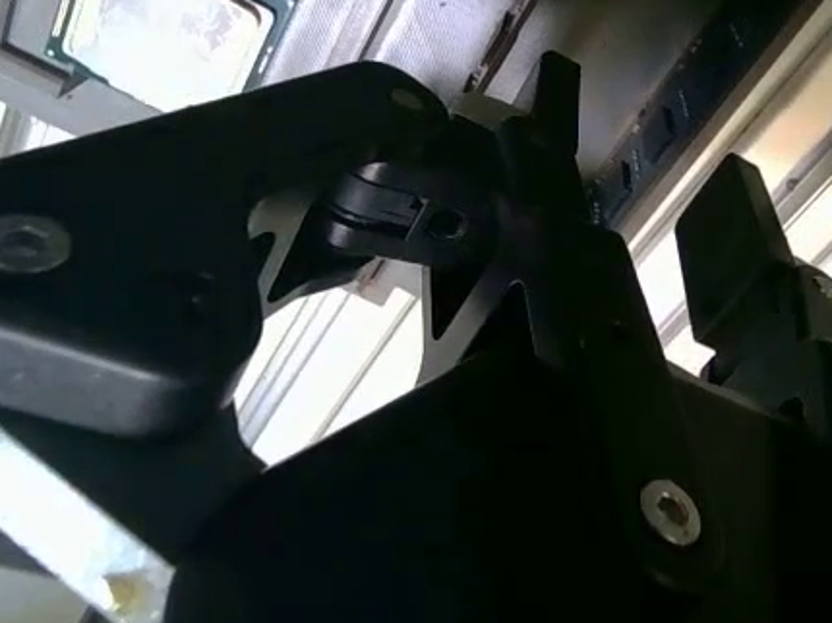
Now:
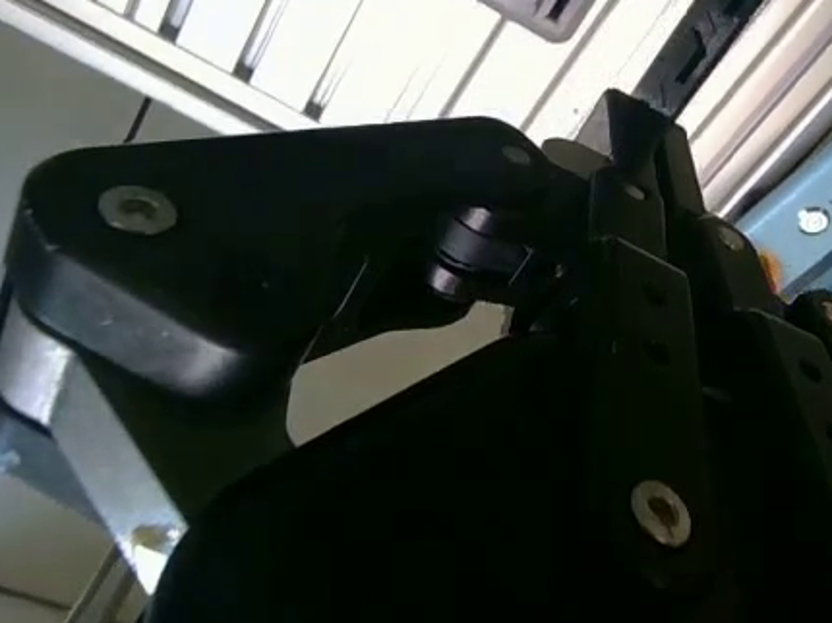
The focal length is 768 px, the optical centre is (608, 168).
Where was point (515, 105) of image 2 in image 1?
hidden
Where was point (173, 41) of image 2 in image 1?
out of view
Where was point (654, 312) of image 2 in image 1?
on the gripper
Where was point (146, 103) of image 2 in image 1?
out of view
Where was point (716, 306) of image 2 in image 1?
on the gripper
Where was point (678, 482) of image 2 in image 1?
on the gripper
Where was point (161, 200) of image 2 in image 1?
on the gripper
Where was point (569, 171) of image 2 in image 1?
on the gripper
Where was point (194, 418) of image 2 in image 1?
on the gripper
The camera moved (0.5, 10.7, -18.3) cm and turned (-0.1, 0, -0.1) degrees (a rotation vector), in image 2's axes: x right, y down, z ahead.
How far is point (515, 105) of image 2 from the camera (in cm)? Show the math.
Same point in image 1: hidden, so can't triangulate
Depth ~ 40.5 cm
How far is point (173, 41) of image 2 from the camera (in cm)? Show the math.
Same point in image 1: out of view, so can't triangulate
Depth ~ 38.9 cm
